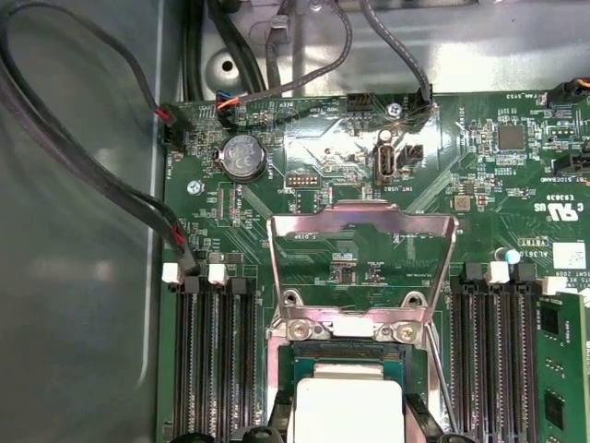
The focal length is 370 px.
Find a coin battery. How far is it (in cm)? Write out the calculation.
Location: (244, 157)
Opposite edges: (226, 141), (260, 176)
Size in pixels = sqrt((260 - 226)**2 + (176 - 141)**2) = 49 px
Actual size ~ 2.3 cm
Distance from the camera = focal length * actual size / size in pixels = 370 * 2.3 / 49 = 17.4 cm
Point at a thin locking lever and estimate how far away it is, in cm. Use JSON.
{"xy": [440, 370], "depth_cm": 15.7}
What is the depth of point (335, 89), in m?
0.188
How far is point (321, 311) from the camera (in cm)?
15.8
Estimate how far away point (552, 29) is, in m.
0.181
